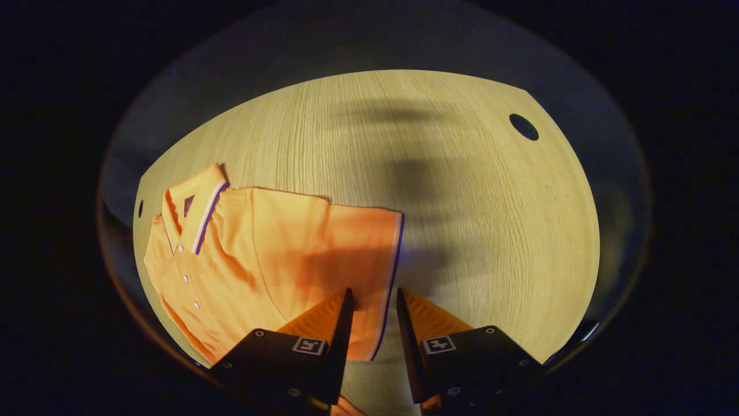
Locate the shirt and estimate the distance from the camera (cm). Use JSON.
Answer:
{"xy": [277, 253], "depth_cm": 13.8}

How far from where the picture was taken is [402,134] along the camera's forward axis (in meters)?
0.16

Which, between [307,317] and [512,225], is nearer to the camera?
[307,317]

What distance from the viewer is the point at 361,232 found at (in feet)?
0.46

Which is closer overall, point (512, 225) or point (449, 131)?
point (512, 225)

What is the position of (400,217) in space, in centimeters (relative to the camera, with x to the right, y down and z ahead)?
(2.3, 0.4, 14.1)

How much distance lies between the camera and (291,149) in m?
0.16

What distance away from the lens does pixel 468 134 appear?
15.4 cm

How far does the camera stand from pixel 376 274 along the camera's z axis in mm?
133

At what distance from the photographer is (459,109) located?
0.534ft

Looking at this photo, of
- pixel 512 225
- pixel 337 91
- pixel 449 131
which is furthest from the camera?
pixel 337 91

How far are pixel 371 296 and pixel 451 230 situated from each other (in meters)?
0.08

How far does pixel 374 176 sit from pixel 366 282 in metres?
0.10

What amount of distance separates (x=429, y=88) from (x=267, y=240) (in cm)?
26.1

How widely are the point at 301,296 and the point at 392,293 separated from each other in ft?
0.24

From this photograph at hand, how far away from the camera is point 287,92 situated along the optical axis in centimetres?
18.7

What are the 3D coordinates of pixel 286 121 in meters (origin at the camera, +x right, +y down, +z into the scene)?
(-0.095, -0.117, 0.171)

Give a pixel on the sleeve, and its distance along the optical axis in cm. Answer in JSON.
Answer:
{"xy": [369, 259], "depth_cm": 13.5}

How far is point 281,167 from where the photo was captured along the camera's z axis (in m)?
0.16
